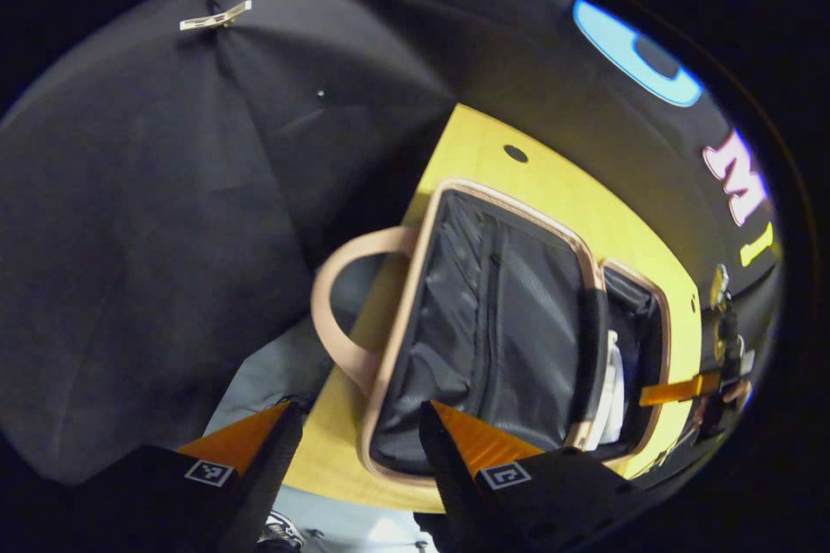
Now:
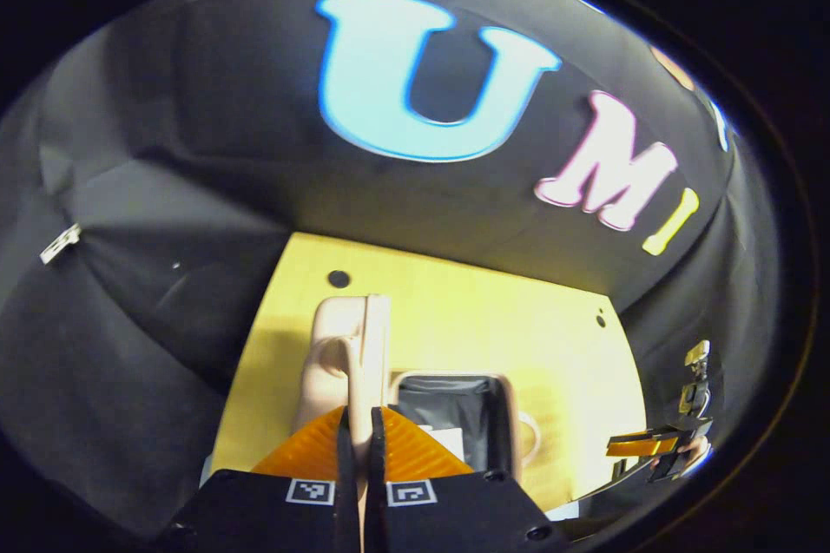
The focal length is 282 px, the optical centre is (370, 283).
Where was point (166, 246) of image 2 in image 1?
[317, 73]
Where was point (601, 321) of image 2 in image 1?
[693, 306]
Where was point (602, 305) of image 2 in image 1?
[694, 292]
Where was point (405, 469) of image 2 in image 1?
on the gripper
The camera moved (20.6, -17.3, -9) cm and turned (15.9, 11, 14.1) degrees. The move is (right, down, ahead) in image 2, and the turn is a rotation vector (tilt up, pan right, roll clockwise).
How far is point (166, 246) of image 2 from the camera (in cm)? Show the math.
Same point in image 1: (317, 73)
Lens distortion: too large to triangulate
Estimated depth ≈ 53.3 cm
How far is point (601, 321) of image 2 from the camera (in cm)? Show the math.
Same point in image 1: (693, 306)
Lens distortion: too large to triangulate
Estimated depth ≈ 68.1 cm
